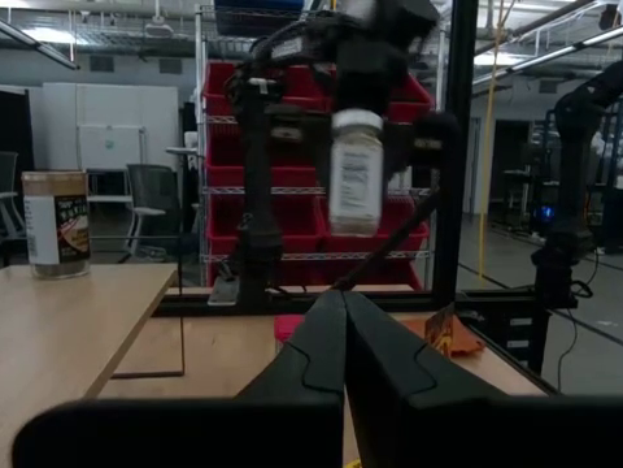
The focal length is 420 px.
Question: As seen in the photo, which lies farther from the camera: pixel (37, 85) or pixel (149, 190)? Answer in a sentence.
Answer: Seen from the camera, of pixel (37, 85) and pixel (149, 190) the further one is pixel (37, 85).

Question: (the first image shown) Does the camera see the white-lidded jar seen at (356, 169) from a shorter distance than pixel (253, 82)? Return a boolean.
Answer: True

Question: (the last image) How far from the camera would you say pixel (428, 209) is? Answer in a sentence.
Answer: The distance from the camera to pixel (428, 209) is 0.79 m.

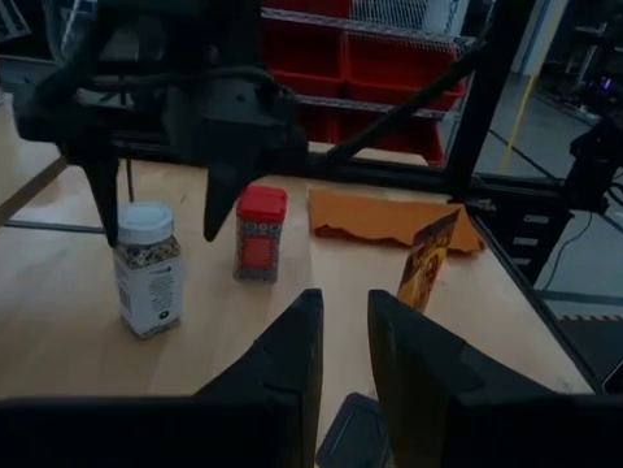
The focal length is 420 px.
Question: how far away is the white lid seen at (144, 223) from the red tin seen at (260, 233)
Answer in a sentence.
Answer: The estimated distance from the white lid seen at (144, 223) to the red tin seen at (260, 233) is 0.12 m.

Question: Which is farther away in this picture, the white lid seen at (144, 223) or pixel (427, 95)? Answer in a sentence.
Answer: Of the white lid seen at (144, 223) and pixel (427, 95), the more distant from the viewpoint is pixel (427, 95).

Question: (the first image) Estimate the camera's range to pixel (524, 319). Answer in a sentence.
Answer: The picture puts pixel (524, 319) at a depth of 0.82 m.

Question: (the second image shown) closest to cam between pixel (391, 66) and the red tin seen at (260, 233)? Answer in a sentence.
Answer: Between pixel (391, 66) and the red tin seen at (260, 233), the lens is nearest to the red tin seen at (260, 233).

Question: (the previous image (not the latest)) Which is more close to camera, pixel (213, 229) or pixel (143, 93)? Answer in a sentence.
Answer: Between pixel (143, 93) and pixel (213, 229), the nearer to the camera turns out to be pixel (213, 229).

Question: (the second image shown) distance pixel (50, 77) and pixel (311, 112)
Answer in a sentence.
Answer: As the crow flies, pixel (50, 77) to pixel (311, 112) is 1.86 m.

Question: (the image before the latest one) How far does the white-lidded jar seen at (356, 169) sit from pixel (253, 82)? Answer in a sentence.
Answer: A straight line from pixel (253, 82) to the white-lidded jar seen at (356, 169) would be 0.41 m long.

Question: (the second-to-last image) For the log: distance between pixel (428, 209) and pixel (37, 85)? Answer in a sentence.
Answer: distance from pixel (428, 209) to pixel (37, 85) is roughly 5.17 m

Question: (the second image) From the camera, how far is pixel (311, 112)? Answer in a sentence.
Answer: The camera is separated from pixel (311, 112) by 2.01 m.

